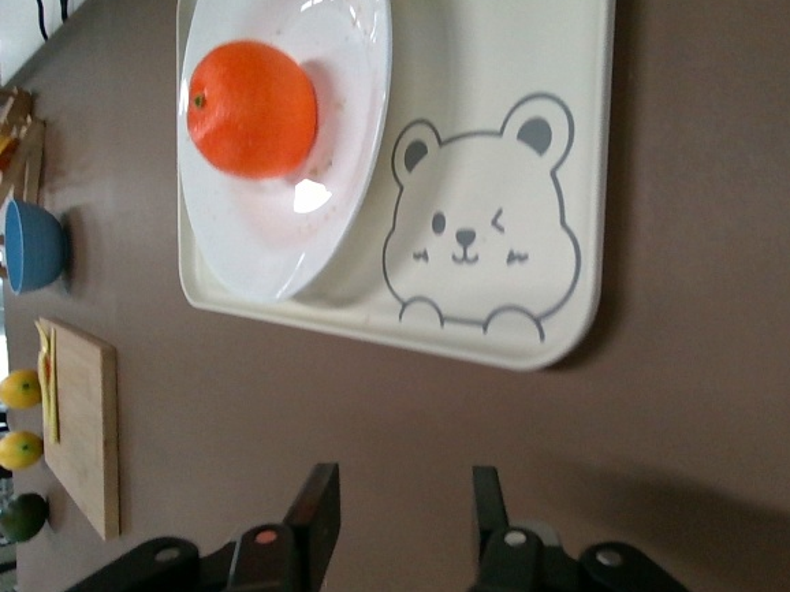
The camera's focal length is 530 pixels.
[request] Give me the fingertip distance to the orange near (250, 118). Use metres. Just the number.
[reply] 0.22
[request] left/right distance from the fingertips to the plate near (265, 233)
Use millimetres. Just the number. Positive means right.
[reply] -109
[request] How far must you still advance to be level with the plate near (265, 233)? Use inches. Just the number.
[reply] 8
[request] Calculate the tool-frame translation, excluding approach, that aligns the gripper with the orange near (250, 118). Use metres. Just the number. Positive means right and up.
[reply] (-0.09, 0.14)
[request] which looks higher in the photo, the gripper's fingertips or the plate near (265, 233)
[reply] the plate near (265, 233)
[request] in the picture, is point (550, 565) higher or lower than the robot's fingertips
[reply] lower
